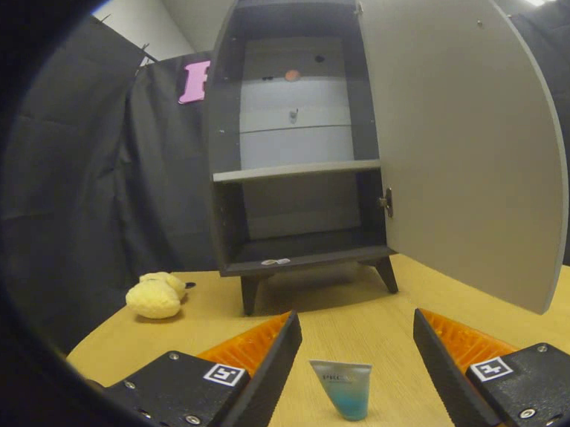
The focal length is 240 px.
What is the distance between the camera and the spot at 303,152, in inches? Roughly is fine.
28 inches.
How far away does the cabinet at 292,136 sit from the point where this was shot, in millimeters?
718 millimeters.
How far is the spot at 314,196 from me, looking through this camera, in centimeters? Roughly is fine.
69 centimeters.
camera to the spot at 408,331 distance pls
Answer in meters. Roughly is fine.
0.31 meters.
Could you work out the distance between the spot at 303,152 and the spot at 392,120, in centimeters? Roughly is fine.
37 centimeters.
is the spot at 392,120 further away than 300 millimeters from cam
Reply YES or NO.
YES.
